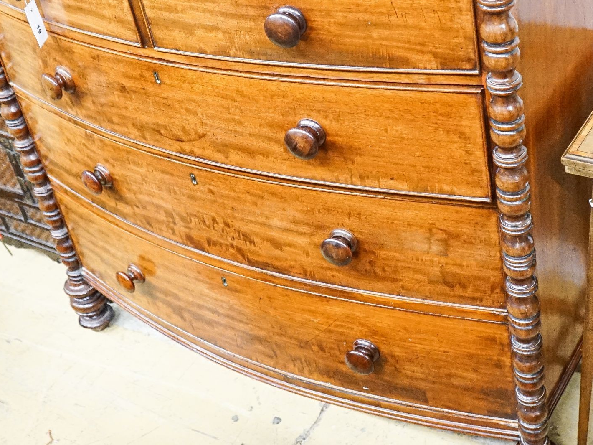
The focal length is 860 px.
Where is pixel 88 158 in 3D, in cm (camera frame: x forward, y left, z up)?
(203, 48, 15)

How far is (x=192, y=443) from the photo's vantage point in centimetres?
215

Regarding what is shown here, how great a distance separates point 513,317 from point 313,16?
636mm

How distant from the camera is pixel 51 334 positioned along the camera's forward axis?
256cm

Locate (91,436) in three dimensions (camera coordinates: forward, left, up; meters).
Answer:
(2.23, 0.51, -0.53)

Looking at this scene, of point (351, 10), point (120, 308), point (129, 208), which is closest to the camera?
point (351, 10)

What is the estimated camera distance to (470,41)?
125cm

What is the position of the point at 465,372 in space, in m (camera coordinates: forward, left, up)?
(1.70, -0.33, -0.29)

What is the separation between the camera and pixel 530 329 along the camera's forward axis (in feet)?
5.06

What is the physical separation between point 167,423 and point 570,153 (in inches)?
49.8

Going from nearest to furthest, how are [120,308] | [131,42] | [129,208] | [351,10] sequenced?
1. [351,10]
2. [131,42]
3. [129,208]
4. [120,308]

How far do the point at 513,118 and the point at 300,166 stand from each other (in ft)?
1.38

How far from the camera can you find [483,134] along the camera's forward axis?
1342 millimetres

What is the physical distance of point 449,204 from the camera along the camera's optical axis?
1456 mm

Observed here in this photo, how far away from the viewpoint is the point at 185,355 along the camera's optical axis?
94.5 inches

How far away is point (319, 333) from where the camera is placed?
72.4 inches

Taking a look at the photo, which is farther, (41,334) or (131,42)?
(41,334)

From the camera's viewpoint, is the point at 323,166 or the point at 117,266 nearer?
the point at 323,166

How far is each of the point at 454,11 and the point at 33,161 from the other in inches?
54.2

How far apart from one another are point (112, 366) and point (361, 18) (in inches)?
56.8

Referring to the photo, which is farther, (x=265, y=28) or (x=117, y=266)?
(x=117, y=266)

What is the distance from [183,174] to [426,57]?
0.66m

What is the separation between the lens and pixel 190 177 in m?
1.77
